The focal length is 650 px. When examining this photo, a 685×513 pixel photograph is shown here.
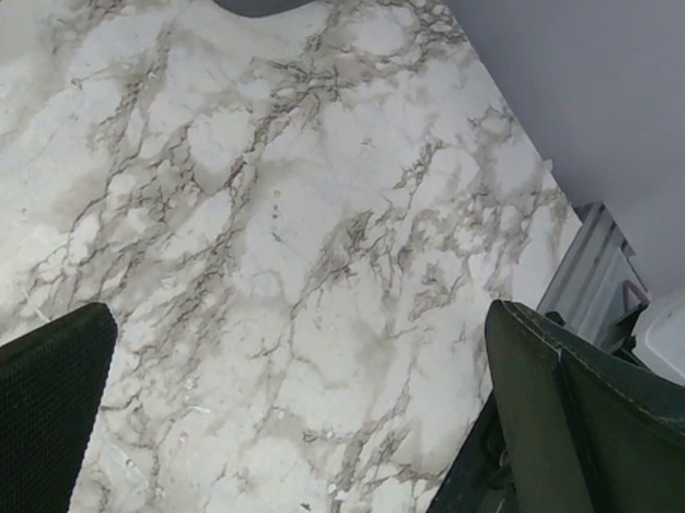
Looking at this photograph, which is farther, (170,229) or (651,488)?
(170,229)

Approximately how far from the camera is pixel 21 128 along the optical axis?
1.298 ft

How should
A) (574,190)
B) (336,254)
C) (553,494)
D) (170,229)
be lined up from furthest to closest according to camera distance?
(574,190) → (336,254) → (170,229) → (553,494)

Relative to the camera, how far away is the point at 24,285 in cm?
37.5

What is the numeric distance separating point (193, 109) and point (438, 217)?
0.267m

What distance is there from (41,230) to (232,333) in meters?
0.143

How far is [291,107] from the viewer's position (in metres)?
0.547

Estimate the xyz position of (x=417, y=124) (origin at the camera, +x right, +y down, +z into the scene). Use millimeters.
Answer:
(75, -133, 652)

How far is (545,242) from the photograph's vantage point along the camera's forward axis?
2.462ft

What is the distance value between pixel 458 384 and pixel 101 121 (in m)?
0.375

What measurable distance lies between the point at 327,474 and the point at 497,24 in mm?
561

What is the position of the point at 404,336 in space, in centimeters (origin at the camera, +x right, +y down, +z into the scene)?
(5.2, 6.8, 56.6)

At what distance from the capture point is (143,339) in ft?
1.361

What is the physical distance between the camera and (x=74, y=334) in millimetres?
127

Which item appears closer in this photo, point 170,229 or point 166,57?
point 170,229

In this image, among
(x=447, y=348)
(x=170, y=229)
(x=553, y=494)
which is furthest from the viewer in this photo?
(x=447, y=348)

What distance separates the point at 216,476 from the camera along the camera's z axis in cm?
42.4

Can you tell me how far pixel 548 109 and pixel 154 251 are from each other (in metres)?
0.562

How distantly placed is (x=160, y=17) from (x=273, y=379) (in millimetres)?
282

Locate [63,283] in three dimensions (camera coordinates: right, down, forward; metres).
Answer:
(-0.168, 0.016, 0.390)

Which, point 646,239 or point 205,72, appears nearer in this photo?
point 205,72

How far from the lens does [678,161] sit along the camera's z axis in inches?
30.07

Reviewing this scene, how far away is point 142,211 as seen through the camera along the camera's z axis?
43.5 cm
